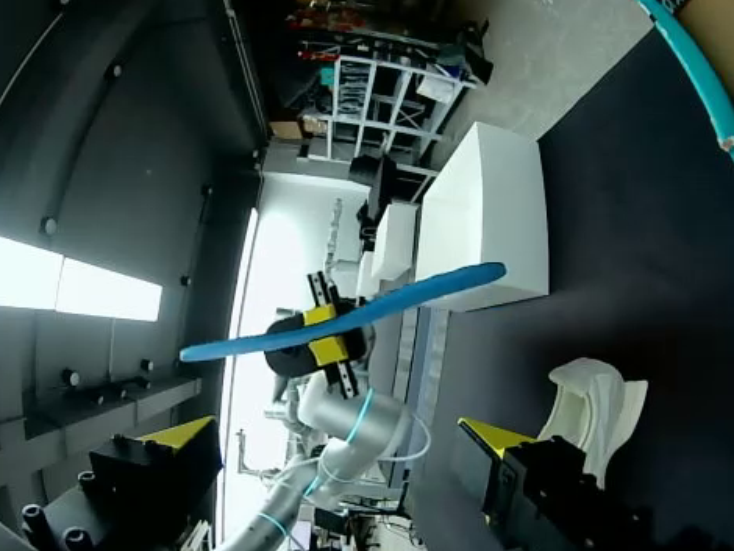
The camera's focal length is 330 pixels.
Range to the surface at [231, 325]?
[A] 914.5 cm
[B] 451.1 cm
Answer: [B] 451.1 cm
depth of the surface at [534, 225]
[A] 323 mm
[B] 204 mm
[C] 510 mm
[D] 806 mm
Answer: [C] 510 mm
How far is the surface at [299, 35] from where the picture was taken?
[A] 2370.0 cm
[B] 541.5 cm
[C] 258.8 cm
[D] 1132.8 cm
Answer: [C] 258.8 cm
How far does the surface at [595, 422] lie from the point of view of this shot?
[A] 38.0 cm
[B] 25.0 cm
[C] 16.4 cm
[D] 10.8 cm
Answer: [B] 25.0 cm
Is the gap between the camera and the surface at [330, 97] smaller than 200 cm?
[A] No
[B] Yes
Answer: [A] No
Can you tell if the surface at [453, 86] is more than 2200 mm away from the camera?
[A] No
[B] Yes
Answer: [B] Yes
